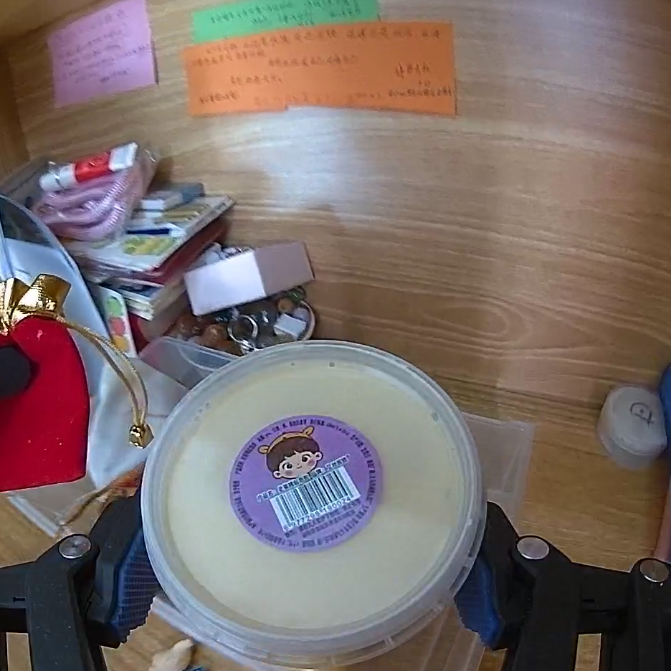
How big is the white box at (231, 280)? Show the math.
True size ≈ 9.8 cm
Opposite edges: (187, 293), (308, 259)
Size in the image = √((308 - 187)² + (293 - 259)²) = 126 px
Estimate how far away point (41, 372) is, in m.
0.144
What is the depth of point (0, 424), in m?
0.138
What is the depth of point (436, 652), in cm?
18.8
